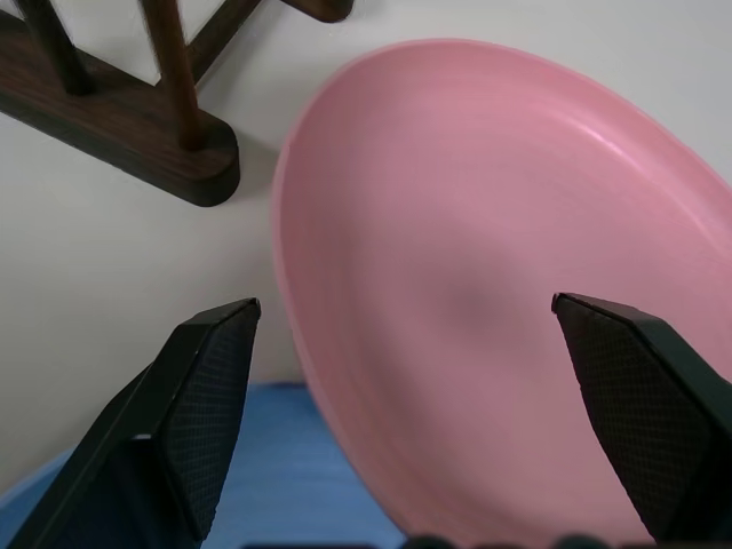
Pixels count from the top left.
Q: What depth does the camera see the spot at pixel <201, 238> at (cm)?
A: 15.8 cm
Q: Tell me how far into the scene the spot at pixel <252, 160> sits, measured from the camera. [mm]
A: 169 mm
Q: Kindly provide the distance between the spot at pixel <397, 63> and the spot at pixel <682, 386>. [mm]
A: 144 mm
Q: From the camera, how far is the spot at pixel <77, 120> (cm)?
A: 15.1 cm
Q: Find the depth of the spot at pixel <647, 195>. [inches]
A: 8.0 in
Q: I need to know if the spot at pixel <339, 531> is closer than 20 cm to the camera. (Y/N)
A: Y
